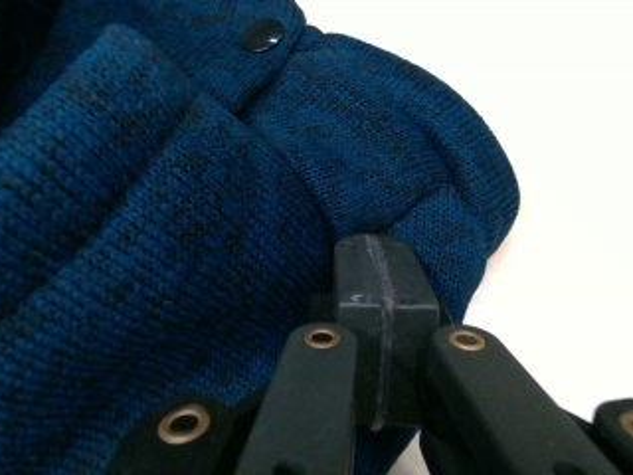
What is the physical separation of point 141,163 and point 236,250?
2.5 cm

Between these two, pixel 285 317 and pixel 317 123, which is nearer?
pixel 285 317

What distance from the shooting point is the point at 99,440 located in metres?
0.088

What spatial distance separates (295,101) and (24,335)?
0.306ft

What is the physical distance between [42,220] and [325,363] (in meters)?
0.053

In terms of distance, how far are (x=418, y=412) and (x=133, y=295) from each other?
6.6cm

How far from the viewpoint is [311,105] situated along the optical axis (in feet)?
0.429

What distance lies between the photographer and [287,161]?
0.357ft

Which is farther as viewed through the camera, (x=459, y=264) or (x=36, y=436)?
(x=459, y=264)

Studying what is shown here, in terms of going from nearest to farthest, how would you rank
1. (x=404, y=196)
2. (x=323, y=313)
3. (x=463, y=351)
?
(x=463, y=351) < (x=323, y=313) < (x=404, y=196)

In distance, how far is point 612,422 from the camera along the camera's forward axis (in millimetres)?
54

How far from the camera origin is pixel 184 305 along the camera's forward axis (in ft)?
0.286

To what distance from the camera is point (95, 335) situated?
0.095 meters

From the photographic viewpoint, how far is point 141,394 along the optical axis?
9.0cm

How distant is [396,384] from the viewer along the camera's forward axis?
0.258 feet

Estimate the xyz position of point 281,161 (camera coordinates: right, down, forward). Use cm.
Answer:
(-0.8, -1.8, 10.4)

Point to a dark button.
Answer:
[266,36]

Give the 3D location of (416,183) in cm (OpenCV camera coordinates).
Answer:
(2.7, -1.5, 11.8)
